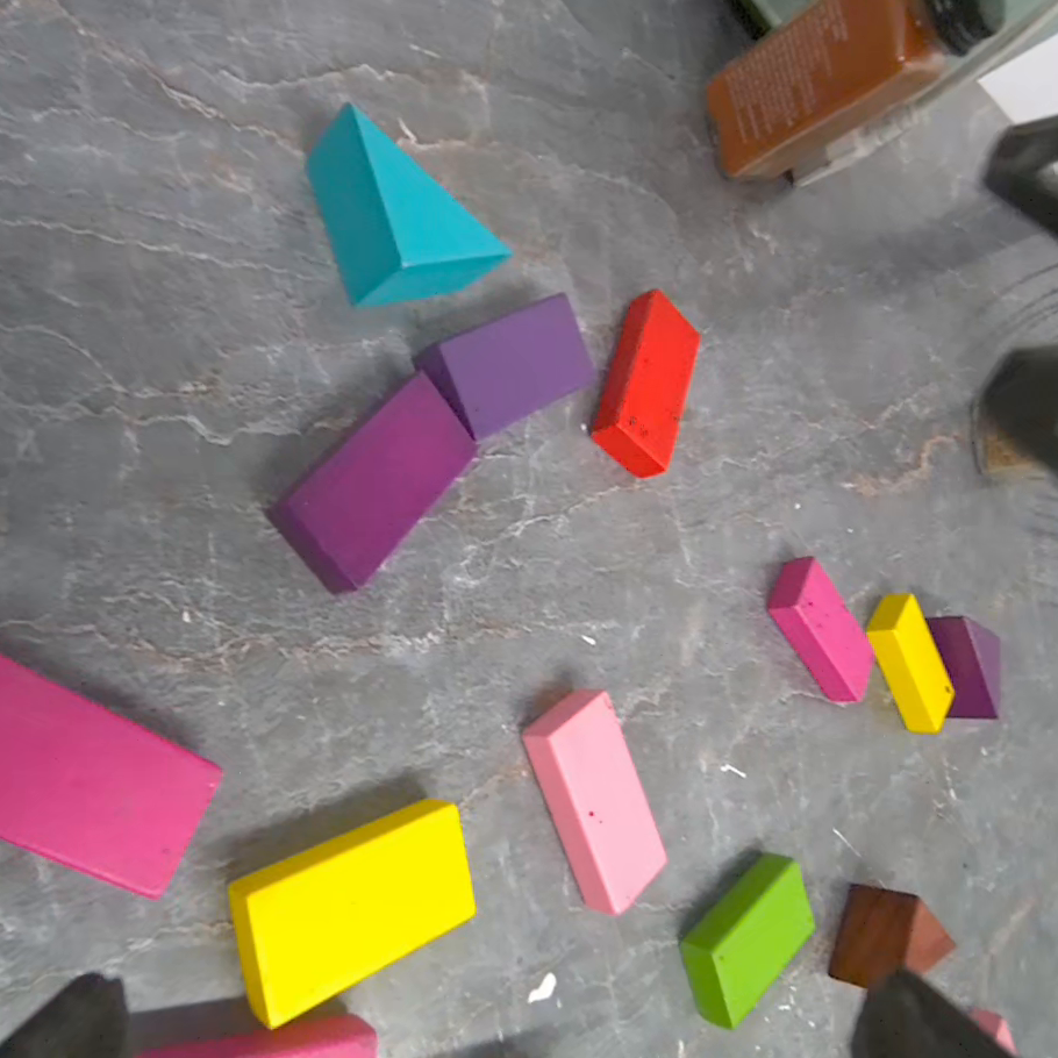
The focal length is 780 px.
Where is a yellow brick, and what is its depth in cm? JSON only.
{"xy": [374, 892], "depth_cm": 19.7}
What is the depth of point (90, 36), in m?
0.192
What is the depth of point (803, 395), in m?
0.377
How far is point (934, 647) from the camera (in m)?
0.399
